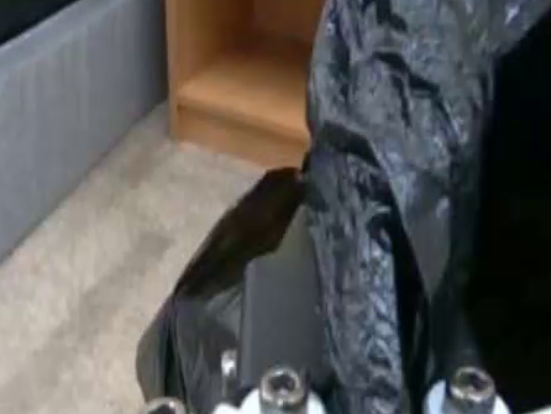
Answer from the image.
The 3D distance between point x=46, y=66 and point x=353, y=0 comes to 75.5 cm.
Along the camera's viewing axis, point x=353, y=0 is 12.0 cm out.
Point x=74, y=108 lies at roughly 86.6 cm from the camera.
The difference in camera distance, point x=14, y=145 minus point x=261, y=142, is -21.0 cm.
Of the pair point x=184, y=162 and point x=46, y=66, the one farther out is point x=184, y=162.
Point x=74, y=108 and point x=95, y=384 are 34.7 cm apart.
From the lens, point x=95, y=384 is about 64.2 cm away.
